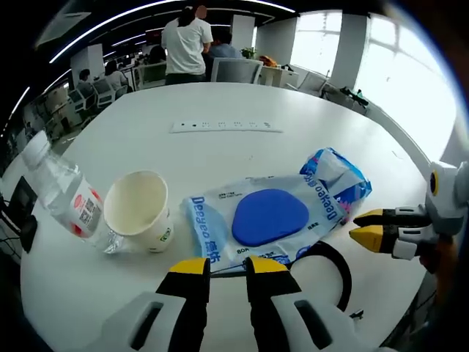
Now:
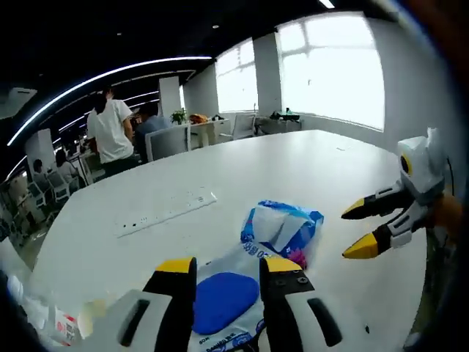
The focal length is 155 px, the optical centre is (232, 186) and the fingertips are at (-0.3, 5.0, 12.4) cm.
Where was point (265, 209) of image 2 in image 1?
[331, 155]
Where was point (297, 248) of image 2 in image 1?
[345, 202]
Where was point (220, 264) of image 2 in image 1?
[280, 182]
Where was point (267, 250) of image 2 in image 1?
[324, 189]
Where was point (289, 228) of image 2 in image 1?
[346, 180]
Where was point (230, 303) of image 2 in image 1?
[279, 222]
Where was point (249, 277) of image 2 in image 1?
[303, 204]
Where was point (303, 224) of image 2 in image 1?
[358, 182]
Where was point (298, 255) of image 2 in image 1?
[345, 208]
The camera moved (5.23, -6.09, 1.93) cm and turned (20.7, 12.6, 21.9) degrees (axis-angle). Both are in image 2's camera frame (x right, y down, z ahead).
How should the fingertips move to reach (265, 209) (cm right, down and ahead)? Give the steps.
Same point in image 1: (331, 155)
Lens distortion: too large to triangulate
Depth by eye ≈ 26.2 cm
Right of the camera ≈ 5.7 cm
Down from the camera ≈ 4.1 cm
From the fingertips = (right, down, depth) - fingertips = (5.7, 4.1, 26.2) - (-0.3, 5.0, 12.4) = (6.0, -0.9, 13.8) cm
Between the fingers? no
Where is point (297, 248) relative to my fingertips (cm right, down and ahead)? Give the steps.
Same point in image 1: (345, 202)
Lens distortion: too large to triangulate
Depth by eye ≈ 21.3 cm
Right of the camera ≈ 10.1 cm
Down from the camera ≈ 9.8 cm
From the fingertips = (right, down, depth) - fingertips = (10.1, 9.8, 21.3) - (-0.3, 5.0, 12.4) = (10.4, 4.8, 8.9) cm
Between the fingers? no
